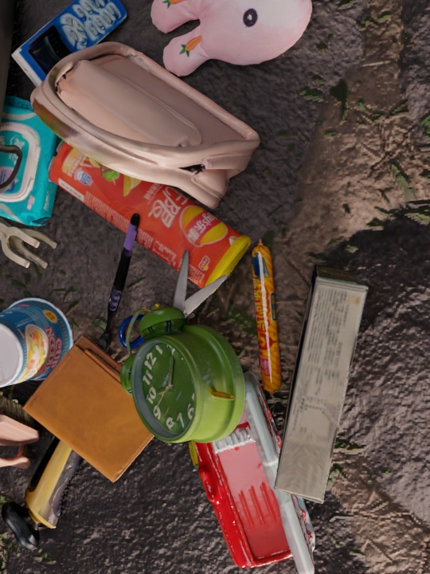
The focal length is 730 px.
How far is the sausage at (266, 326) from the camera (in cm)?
75.5
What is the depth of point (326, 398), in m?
0.642
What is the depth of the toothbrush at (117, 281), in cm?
77.2
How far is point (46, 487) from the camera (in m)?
0.805
